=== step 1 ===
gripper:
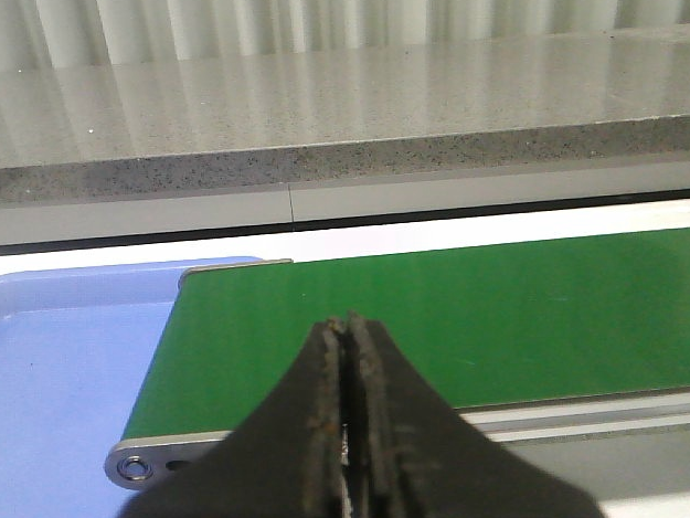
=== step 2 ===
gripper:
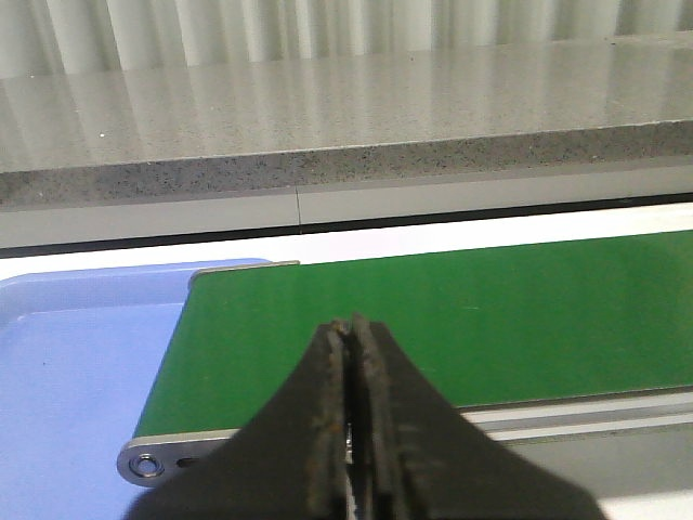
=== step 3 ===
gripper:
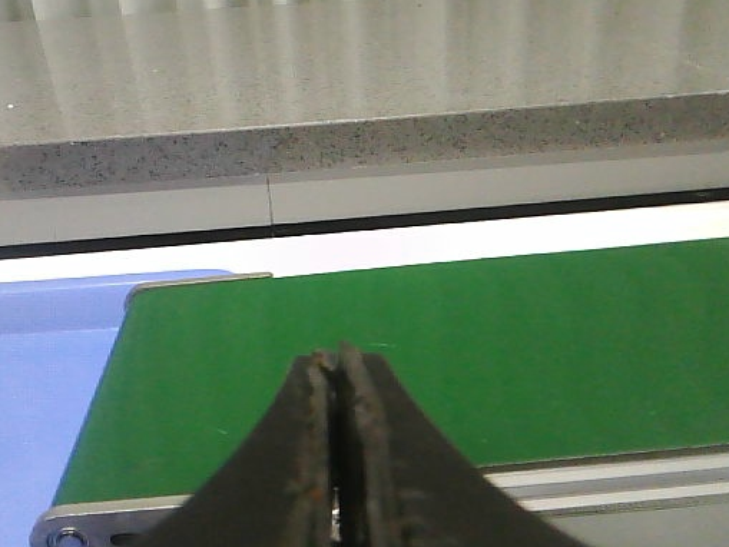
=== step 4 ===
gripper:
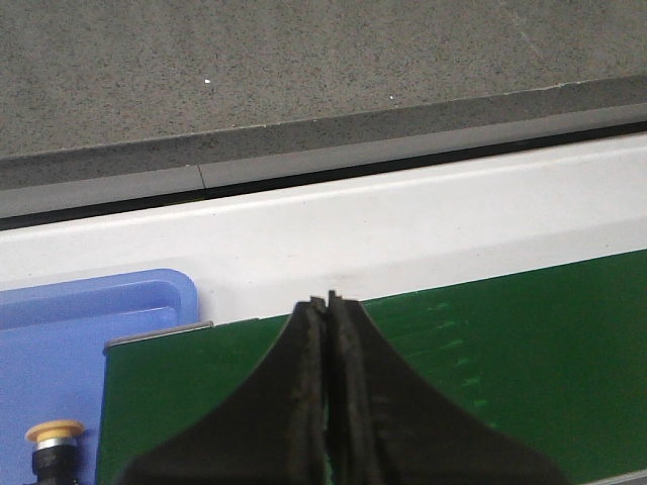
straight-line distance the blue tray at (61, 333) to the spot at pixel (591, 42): 60.1cm.
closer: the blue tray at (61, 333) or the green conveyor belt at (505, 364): The green conveyor belt.
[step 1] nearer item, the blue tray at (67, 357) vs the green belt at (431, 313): The green belt.
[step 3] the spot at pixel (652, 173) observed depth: 58.9cm.
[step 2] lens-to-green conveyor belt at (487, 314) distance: 31.5cm.
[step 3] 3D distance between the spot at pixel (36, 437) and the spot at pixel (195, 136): 24.9cm.
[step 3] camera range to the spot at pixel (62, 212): 55.6cm.
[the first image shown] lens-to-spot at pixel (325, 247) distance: 53.8cm.
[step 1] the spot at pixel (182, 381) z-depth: 28.5cm.
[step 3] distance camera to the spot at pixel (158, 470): 26.4cm.
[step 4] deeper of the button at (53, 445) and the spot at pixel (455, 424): The button at (53, 445).
